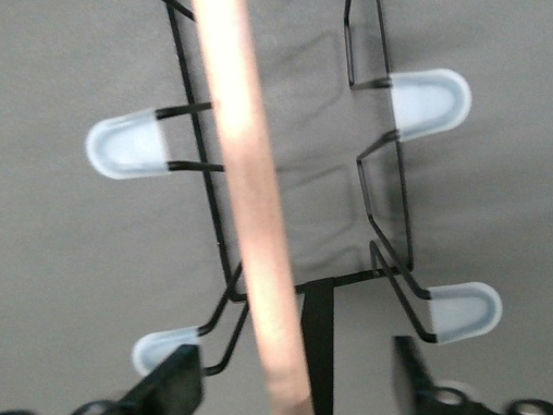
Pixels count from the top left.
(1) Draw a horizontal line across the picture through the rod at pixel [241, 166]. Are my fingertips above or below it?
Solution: below
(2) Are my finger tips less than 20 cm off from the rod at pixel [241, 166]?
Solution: yes
